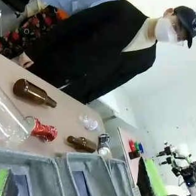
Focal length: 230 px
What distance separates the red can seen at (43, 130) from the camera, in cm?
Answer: 62.5 centimetres
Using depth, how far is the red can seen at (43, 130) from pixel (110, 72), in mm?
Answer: 561 millimetres
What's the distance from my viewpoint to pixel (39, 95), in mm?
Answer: 689 millimetres
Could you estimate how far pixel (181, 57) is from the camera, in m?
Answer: 3.338 metres
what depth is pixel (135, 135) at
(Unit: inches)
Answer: 104.1 inches
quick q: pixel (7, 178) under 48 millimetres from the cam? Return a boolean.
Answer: false
